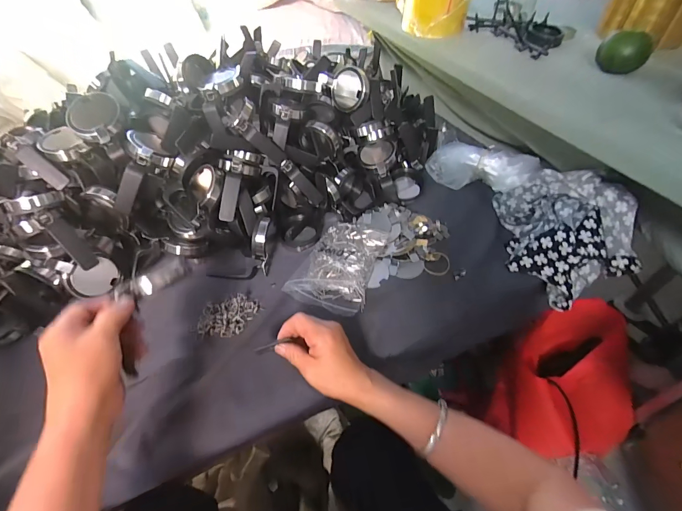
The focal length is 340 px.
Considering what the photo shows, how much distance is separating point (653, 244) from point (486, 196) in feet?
0.91

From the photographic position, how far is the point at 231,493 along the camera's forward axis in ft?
1.85

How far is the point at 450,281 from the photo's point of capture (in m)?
0.53

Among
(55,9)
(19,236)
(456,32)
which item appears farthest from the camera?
(55,9)

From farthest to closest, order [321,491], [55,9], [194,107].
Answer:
[55,9] > [321,491] > [194,107]

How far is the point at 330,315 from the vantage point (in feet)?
1.57

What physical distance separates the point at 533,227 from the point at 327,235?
1.070 ft

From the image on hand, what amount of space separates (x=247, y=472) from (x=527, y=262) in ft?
1.89

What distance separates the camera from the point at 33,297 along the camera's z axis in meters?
0.49

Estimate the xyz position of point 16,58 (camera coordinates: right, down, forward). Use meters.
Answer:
(-1.568, -0.952, 1.666)

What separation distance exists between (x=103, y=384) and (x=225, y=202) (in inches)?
11.16

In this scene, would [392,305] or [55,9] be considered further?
[55,9]

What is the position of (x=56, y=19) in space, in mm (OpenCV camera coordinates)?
(-1619, -1342, 1958)

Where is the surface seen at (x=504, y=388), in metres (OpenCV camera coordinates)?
(0.345, 0.281, 0.726)

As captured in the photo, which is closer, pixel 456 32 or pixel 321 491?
pixel 321 491

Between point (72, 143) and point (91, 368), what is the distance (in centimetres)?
36.2

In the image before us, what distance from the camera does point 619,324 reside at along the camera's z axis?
2.320ft

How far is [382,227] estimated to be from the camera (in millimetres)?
572

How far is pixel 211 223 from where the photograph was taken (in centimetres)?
50.7

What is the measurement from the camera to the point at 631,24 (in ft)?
2.15

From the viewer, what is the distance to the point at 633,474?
2.423 ft

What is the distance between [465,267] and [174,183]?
0.46m

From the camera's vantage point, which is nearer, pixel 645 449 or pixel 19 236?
pixel 19 236
